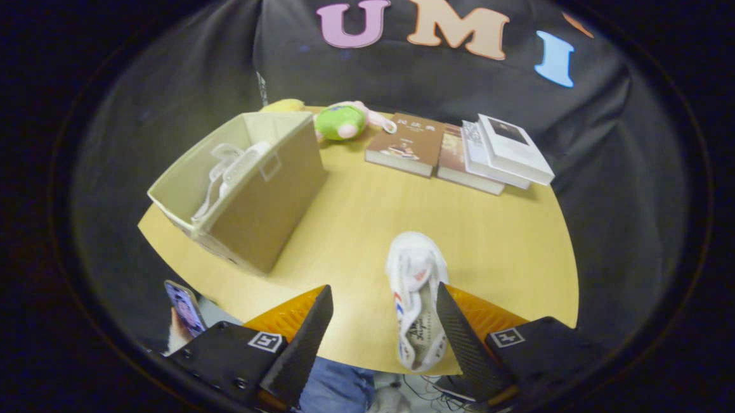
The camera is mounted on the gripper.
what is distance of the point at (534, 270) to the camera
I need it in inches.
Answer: approx. 12.1 in
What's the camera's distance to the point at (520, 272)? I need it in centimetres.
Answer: approx. 30.9 cm
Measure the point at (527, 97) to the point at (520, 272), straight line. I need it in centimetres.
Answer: approx. 72.4 cm
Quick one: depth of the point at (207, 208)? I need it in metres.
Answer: approx. 0.324 m
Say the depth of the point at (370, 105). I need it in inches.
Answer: approx. 32.3 in
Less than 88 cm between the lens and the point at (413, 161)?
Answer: yes
